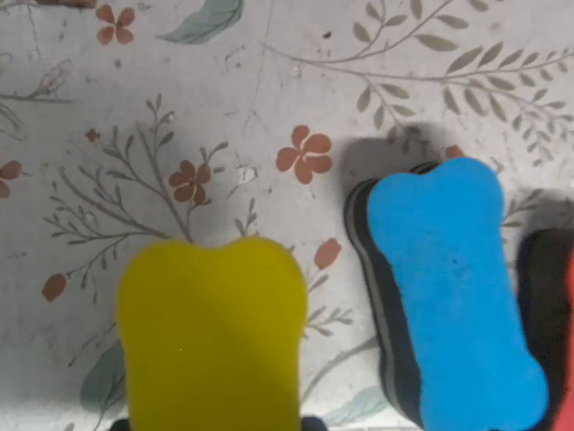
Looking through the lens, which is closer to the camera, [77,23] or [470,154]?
[77,23]

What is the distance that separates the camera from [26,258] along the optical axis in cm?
12.0

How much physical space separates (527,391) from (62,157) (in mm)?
143

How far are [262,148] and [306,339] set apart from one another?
0.055 meters

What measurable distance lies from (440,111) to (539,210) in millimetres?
43

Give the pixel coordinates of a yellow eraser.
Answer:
(212, 362)

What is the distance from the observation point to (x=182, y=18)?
0.420ft

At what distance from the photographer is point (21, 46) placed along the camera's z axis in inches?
4.63

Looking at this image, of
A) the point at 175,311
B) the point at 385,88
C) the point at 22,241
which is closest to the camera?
the point at 175,311

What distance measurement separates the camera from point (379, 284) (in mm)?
136

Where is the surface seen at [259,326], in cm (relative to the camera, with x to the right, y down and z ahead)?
(-0.6, 2.0, 8.7)

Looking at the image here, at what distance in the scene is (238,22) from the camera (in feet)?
0.433

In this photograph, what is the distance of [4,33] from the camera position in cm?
11.6

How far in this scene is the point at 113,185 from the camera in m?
0.125

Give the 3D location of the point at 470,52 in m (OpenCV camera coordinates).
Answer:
(0.056, -0.048, 0.149)

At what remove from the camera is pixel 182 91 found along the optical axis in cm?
12.9

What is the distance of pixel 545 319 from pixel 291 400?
0.092m
